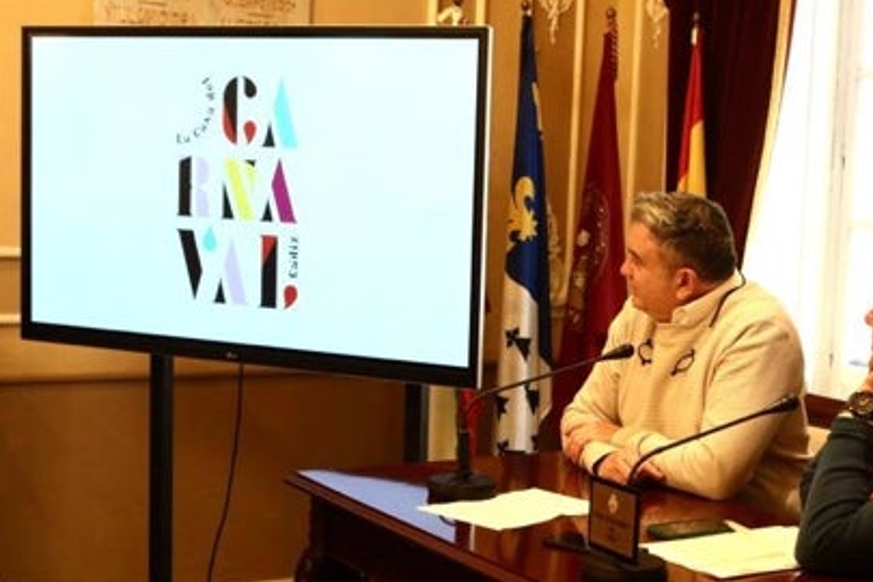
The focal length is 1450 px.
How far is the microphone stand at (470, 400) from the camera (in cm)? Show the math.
Opposite edges: (628, 344), (473, 499)
Actual span ≈ 37.5 cm
Span in pixels = √((628 - 473)² + (499 - 344)²) = 219 px
Depth = focal length · actual span / span in pixels = 1450 · 37.5 / 219 = 248.3 cm
